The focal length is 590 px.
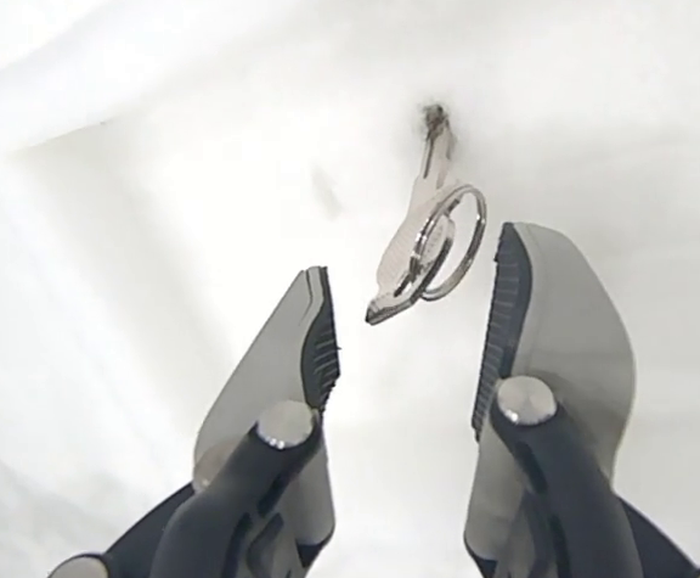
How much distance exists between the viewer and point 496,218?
0.136m

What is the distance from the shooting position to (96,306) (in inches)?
7.00

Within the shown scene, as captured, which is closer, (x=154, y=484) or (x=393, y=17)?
(x=393, y=17)

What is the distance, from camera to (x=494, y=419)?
8.3cm

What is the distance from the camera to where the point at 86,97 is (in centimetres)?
14.8

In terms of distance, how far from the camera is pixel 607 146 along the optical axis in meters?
0.116

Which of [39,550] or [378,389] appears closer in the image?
[378,389]

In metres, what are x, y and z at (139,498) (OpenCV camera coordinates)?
(-0.114, 0.111, 0.328)

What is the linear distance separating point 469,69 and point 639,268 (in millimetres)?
59

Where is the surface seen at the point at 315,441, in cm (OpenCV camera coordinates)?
(-0.5, 2.1, 8.5)

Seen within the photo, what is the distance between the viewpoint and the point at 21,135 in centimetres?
15.7

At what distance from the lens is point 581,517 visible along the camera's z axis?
2.70 inches

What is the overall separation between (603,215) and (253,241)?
0.099 metres

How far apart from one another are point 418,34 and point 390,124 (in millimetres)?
22

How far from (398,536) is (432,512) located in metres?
0.027

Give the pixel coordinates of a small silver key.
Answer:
(415, 237)

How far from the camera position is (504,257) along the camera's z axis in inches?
4.35

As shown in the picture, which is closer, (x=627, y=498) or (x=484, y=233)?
(x=484, y=233)
